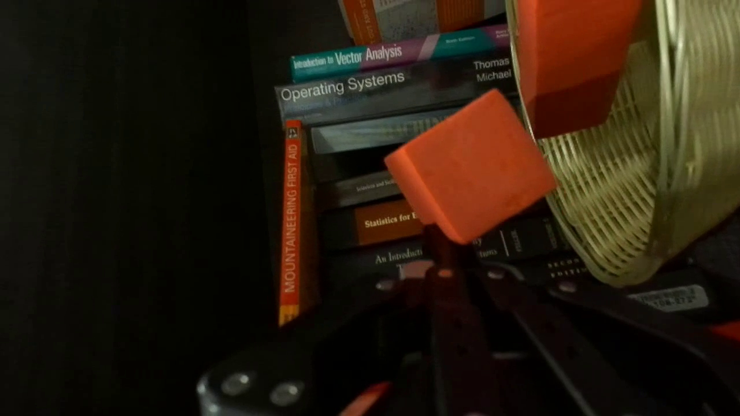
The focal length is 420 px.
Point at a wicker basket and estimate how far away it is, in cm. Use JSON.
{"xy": [646, 168], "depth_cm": 25.6}
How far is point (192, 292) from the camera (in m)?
0.317
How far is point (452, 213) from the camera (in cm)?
14.3
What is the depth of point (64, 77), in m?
0.243
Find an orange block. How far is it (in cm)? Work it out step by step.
Position in the image: (471, 174)
Edges: (413, 208), (529, 136)
Span in pixels = sqrt((529 - 413)**2 + (208 - 136)**2) = 137 px
Actual span ~ 4.8 cm
Depth = focal length * actual span / span in pixels = 420 * 4.8 / 137 = 14.7 cm
